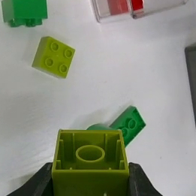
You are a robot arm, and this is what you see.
Edge to edge, the lime square at pixel (54, 55) spans 1.4 inches.
The green brick at pixel (24, 10) sits 9.9 inches from the camera.
In terms of distance to the camera, between the lime square at pixel (54, 55) and the lime brick at pixel (89, 170) the larger belongs to the lime square.
